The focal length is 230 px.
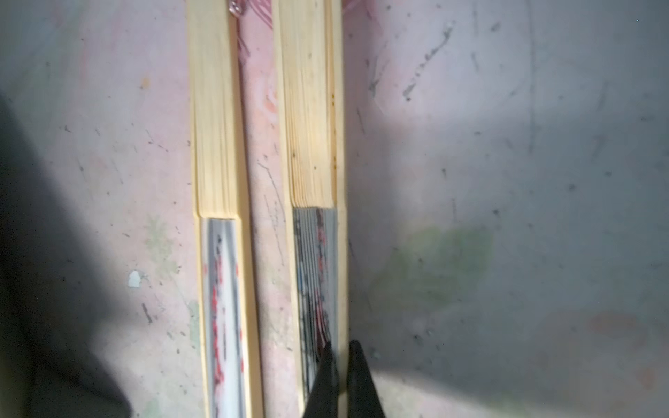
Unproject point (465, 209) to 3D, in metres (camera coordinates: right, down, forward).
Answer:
(0.047, -0.002, 0.086)

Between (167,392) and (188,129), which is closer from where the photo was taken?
(188,129)

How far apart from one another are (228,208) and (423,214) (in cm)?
8.5

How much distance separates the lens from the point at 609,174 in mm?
73

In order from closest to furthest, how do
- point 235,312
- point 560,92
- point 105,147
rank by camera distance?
point 560,92 → point 235,312 → point 105,147

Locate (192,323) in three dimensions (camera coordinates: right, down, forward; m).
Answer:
(-0.081, 0.057, 0.132)

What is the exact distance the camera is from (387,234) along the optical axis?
94 millimetres

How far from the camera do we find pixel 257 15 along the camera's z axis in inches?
4.12

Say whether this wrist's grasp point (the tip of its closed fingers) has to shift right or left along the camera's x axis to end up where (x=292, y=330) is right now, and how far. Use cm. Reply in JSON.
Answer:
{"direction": "left", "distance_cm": 2.2}

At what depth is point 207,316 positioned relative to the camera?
0.385 feet

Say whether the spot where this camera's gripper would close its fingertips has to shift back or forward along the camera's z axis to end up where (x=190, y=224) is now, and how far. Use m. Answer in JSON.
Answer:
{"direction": "forward", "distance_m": 0.031}

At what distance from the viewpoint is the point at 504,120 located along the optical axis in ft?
0.26

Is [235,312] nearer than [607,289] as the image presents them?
No

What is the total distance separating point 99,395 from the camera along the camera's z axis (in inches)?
6.36

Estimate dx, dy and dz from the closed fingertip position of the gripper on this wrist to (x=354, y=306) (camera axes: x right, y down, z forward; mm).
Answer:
(7, -14, 6)

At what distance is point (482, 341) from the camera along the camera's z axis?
0.09 metres

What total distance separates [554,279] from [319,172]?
0.289 feet

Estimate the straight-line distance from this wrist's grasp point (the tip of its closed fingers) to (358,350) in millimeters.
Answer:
12

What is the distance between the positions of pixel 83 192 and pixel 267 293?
0.464 ft

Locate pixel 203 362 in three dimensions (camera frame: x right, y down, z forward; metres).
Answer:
(-0.069, 0.071, 0.121)

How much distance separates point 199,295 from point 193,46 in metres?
0.11

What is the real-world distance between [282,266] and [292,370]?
0.159 ft

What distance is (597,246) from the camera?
2.97 inches

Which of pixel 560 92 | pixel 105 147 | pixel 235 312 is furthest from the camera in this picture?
pixel 105 147

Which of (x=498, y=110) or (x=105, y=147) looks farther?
(x=105, y=147)

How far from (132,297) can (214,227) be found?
0.281 feet

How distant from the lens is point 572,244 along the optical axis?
0.254ft
